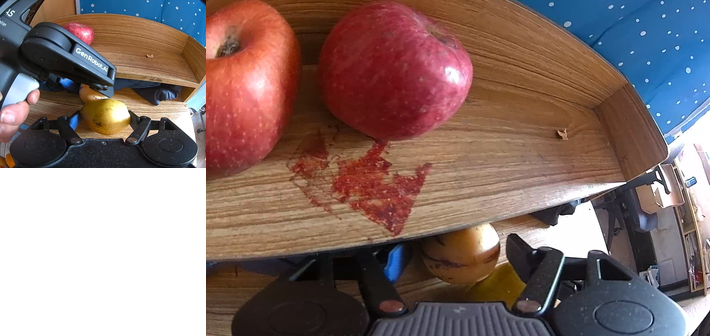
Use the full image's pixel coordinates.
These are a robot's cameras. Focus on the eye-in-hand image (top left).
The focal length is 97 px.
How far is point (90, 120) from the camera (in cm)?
11.5
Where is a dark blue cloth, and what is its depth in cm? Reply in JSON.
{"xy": [161, 93], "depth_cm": 16.5}
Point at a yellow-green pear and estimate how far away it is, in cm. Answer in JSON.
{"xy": [105, 116], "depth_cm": 11.0}
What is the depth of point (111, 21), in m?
0.17
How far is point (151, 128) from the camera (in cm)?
8.6
